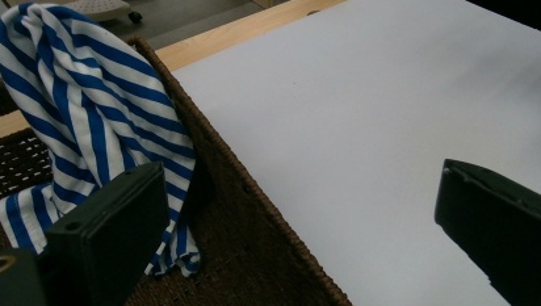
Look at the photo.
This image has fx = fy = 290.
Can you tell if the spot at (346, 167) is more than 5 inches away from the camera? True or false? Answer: True.
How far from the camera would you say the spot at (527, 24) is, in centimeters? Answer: Maybe 55.1 centimeters.
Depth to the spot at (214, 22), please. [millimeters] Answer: Around 1629 millimeters.
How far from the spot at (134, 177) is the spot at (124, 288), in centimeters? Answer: roughly 2.8 centimeters
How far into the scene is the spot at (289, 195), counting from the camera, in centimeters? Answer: 30.0 centimeters, roughly.
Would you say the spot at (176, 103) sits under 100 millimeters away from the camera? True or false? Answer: False.
